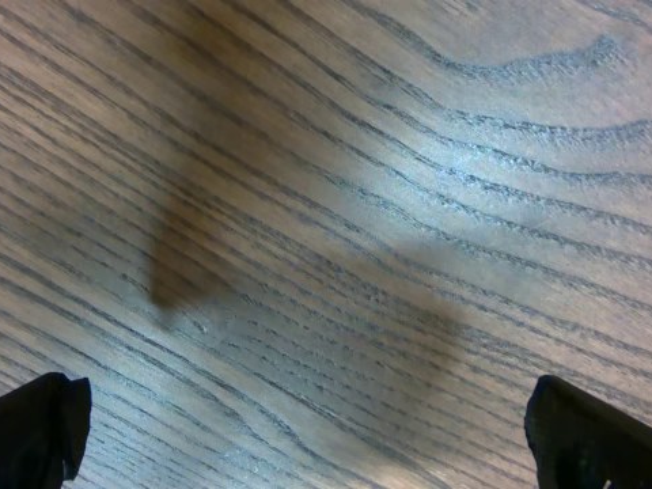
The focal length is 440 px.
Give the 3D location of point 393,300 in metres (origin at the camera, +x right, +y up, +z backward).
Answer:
(0.018, -0.016, -0.124)

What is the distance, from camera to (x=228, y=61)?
0.107m

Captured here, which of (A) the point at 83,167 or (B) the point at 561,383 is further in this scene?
(A) the point at 83,167

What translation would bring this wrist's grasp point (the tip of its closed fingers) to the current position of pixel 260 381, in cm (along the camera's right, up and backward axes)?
(-1.1, -0.6, -3.2)

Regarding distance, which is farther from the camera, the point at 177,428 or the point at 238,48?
the point at 177,428

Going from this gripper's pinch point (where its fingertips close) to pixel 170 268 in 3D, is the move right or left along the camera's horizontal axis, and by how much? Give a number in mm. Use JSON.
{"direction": "left", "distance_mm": 34}

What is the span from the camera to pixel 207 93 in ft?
0.357

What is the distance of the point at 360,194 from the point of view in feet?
0.383

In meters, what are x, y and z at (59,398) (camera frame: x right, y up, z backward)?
(-0.053, -0.031, -0.084)

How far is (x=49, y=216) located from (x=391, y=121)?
94 mm

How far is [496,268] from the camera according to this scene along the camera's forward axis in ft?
0.406

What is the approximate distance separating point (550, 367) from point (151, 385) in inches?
4.57

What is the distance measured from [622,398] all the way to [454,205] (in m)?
0.079

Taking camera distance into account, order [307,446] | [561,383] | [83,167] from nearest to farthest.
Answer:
[561,383], [83,167], [307,446]

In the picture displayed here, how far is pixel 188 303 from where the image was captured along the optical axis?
0.396ft

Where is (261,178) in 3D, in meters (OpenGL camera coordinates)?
(-0.017, 0.017, -0.114)

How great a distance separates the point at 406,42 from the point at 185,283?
84 mm

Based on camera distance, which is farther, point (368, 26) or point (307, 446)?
point (307, 446)

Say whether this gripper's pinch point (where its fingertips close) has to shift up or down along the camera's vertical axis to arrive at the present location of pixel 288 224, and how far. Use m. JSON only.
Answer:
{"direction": "up", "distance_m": 0.039}

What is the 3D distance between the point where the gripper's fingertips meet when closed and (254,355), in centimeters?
3.3

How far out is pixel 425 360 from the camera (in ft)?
0.422

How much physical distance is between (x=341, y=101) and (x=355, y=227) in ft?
0.107

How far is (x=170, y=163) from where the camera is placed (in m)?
0.112

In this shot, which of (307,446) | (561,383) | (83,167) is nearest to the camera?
(561,383)

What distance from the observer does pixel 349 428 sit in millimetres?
132

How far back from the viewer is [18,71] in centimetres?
10.5

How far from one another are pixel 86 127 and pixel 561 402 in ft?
0.406
